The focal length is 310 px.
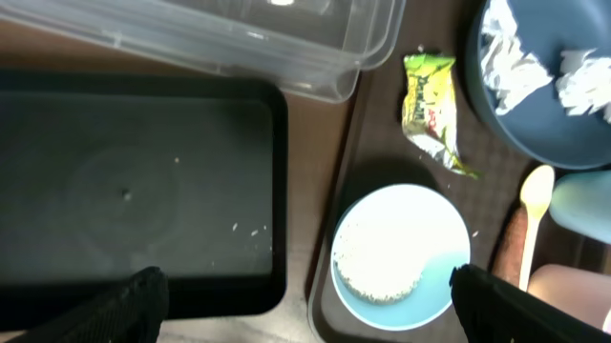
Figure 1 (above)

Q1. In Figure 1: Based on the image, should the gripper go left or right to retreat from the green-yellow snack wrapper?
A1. left

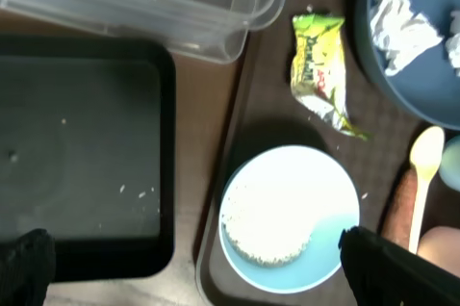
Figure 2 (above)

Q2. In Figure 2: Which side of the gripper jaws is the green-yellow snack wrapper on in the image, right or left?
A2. right

